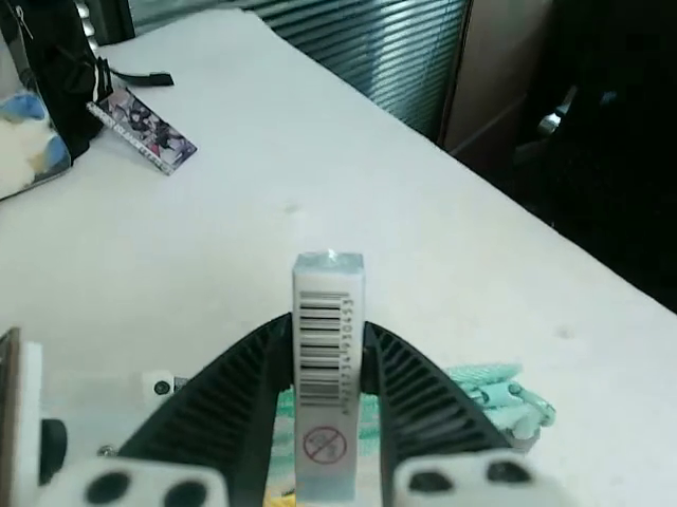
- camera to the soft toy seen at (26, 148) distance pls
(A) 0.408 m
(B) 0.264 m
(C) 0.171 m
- (A) 0.408 m
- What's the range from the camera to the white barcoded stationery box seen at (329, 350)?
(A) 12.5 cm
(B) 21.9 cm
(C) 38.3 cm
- (A) 12.5 cm
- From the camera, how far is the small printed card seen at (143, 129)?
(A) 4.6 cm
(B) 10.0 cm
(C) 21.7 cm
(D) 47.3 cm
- (D) 47.3 cm
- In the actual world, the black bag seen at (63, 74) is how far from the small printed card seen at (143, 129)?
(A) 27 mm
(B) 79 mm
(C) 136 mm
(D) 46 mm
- (B) 79 mm
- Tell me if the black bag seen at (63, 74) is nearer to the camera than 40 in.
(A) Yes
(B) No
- (A) Yes
